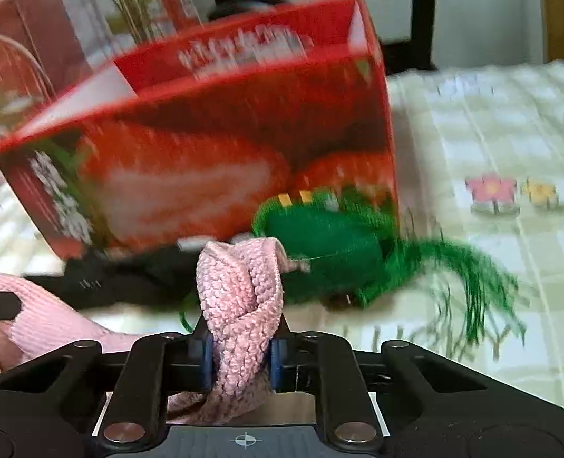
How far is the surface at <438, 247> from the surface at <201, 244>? 15.1 centimeters
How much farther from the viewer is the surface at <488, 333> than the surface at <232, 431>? 12.4 centimeters
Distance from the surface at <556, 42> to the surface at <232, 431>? 72.1 centimeters
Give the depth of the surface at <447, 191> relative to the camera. 28.1 centimeters
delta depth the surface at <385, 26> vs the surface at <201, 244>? 89.9 centimeters
